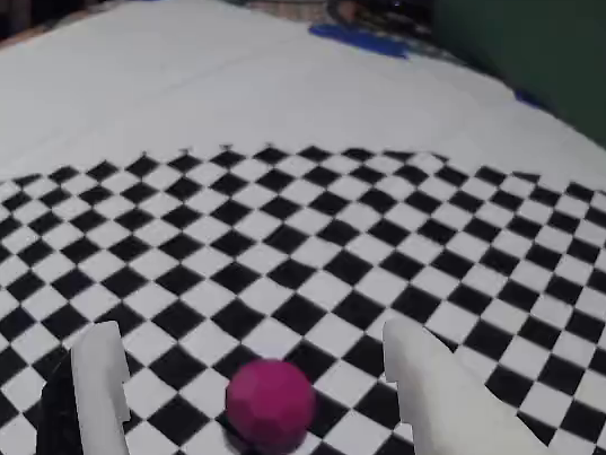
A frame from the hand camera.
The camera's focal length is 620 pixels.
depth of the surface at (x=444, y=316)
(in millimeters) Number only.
287
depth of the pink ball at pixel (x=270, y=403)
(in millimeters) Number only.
211
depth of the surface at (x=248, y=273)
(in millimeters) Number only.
308
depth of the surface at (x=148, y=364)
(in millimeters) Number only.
256
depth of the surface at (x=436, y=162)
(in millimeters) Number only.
401
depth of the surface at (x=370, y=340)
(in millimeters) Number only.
274
